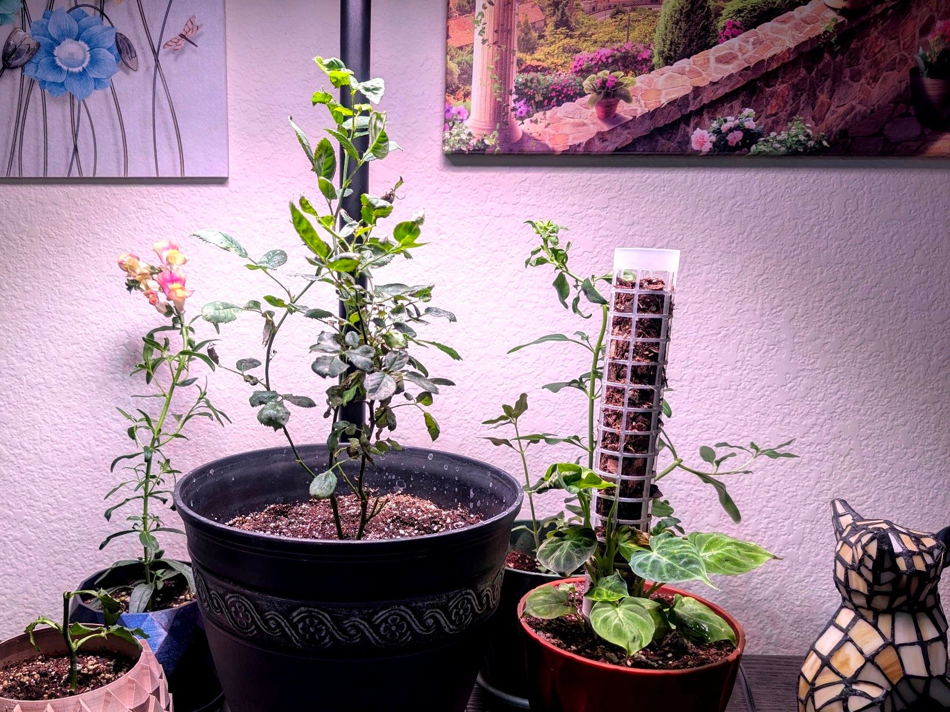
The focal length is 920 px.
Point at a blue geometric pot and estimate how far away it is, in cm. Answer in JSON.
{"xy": [165, 644], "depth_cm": 90.7}
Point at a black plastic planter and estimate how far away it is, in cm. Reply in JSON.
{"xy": [344, 617], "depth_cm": 72.6}
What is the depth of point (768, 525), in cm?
106.1
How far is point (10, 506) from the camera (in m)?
1.090
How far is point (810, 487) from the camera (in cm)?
105.1
